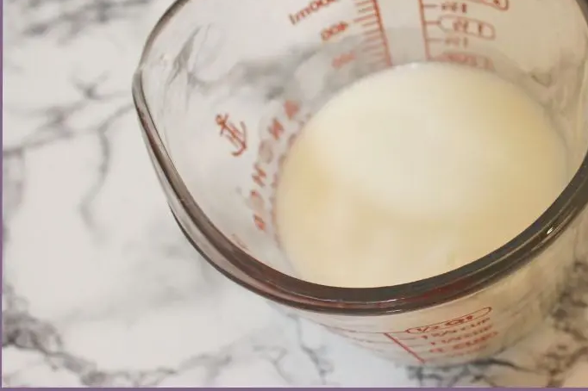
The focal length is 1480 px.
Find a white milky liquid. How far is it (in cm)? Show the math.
Pixel: (415, 175)
Endpoints: (278, 228), (551, 125)
Size in the image = sqrt((551 - 278)**2 + (228 - 125)**2) = 292 px
Physical size ~ 8.4 cm
Distance = focal length * physical size / size in the image = 1480 * 8.4 / 292 = 42.6 cm
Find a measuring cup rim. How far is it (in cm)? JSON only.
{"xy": [429, 285], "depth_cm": 35.1}
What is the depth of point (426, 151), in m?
0.435
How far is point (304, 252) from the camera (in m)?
0.421
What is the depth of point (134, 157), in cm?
47.5
